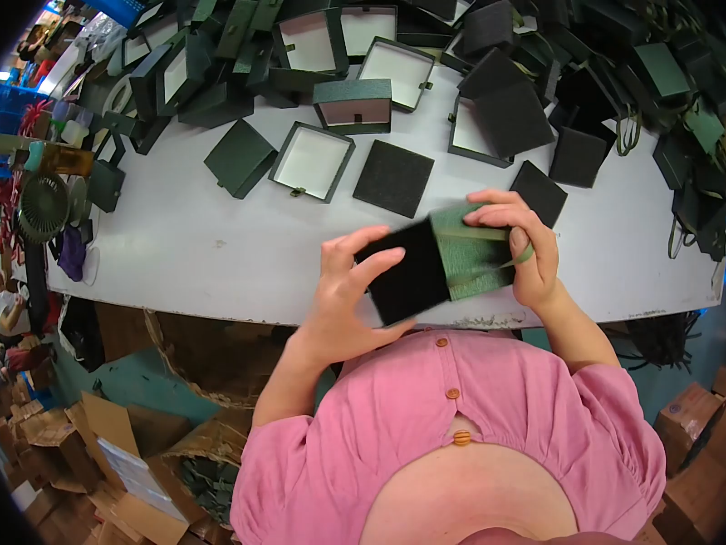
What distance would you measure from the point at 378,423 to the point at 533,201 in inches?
13.30

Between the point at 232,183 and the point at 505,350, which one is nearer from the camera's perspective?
the point at 505,350

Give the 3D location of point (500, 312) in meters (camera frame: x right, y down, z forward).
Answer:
(0.196, 0.058, 0.362)

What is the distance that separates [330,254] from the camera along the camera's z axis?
10.50 inches

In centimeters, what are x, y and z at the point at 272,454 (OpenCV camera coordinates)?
(-8.8, 17.2, 21.3)

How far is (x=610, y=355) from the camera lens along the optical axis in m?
0.250

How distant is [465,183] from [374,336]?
0.233 m

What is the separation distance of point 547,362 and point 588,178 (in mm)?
287

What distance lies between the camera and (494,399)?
0.684 feet

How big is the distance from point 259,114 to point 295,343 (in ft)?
1.124

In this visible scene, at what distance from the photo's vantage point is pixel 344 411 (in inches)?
9.58

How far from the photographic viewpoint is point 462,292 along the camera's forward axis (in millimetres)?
264

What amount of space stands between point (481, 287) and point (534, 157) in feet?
0.764

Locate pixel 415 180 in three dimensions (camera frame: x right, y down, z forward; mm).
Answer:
(67, -119, 340)

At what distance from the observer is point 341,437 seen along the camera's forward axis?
0.212 meters

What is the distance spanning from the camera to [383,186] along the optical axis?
34.5 centimetres

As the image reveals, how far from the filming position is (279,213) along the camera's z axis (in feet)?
1.218

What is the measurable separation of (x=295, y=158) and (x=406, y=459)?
0.376 m

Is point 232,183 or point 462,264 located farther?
point 232,183

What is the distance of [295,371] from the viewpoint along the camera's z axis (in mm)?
286

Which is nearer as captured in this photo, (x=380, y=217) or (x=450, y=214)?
(x=450, y=214)
